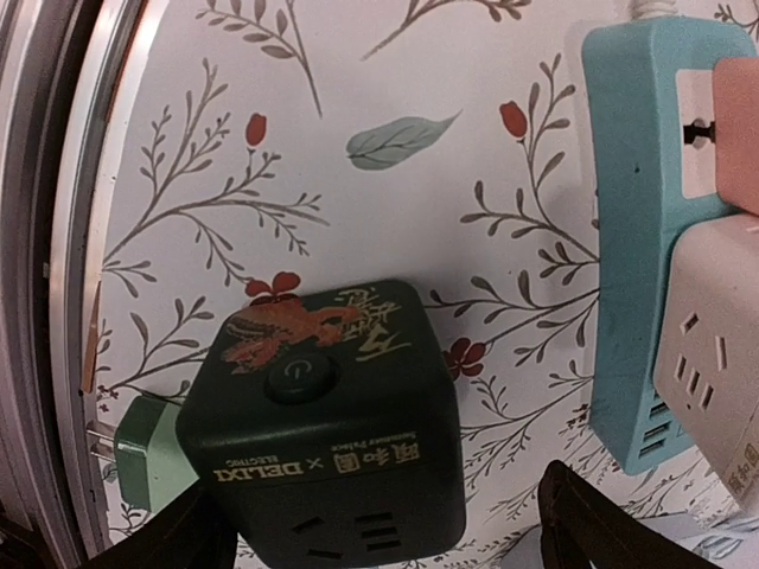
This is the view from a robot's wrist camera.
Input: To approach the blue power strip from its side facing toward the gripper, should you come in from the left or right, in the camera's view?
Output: left
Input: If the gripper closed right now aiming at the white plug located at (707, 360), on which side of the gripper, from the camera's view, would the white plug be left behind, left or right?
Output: right
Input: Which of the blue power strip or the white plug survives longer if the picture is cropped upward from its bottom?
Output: the blue power strip
